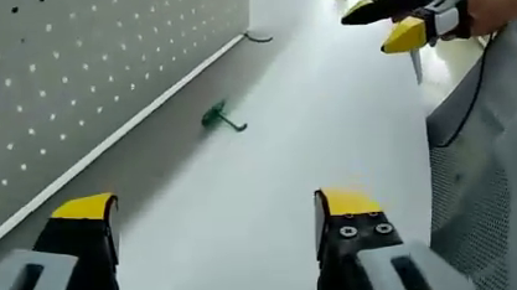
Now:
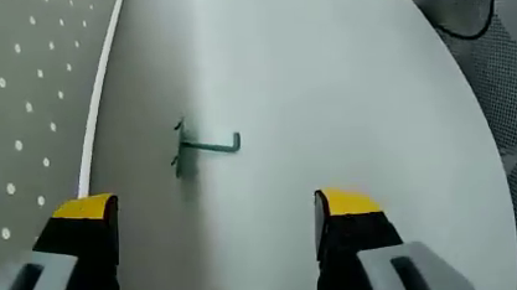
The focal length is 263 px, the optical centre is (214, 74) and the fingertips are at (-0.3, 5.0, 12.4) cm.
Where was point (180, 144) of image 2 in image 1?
[216, 112]
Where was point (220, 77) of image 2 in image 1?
[258, 99]
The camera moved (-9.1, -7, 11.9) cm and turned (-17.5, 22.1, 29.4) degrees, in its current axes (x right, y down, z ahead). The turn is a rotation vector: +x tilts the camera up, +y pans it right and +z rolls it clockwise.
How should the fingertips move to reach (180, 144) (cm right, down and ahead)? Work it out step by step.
In image 1: (216, 112)
Lens distortion: small
Without the rotation = (216, 112) rotated by (17.5, -22.1, -29.4) degrees = (112, 55)
Disparity in y = 55 - 144 = -89 px
Pixels from centre = 55 - 74 = -19 px
Depth = (focal length × move down - pixels from centre × move ahead) / disparity = (263 × (-7) - (-19) × 11.9) / (-89) = (-1841 - (-226.1)) / (-89) = -1614.9 / (-89) = 18.1 cm
Right of the camera ≈ -2.4 cm
Down from the camera ≈ 5.0 cm
From the fingertips = (right, down, depth) - fingertips = (-2.4, 5.0, 18.1) - (-0.3, 5.0, 12.4) = (-2.1, 0.0, 5.7) cm
Between the fingers? no
